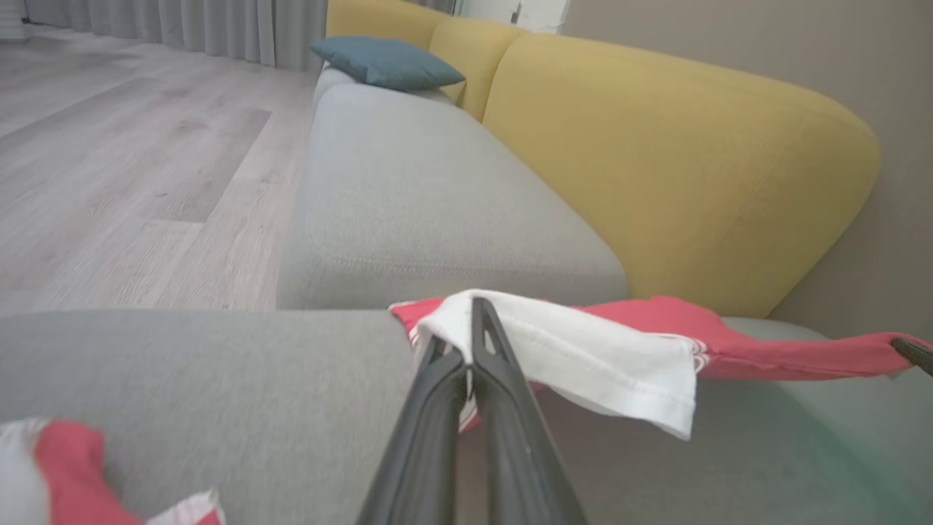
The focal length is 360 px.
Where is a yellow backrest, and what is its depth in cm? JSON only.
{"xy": [656, 161], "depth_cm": 63.8}
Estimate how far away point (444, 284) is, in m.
0.483
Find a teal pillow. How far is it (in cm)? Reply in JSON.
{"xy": [385, 61], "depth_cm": 132.0}
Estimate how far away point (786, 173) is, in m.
0.485
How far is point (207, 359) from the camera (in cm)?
24.4
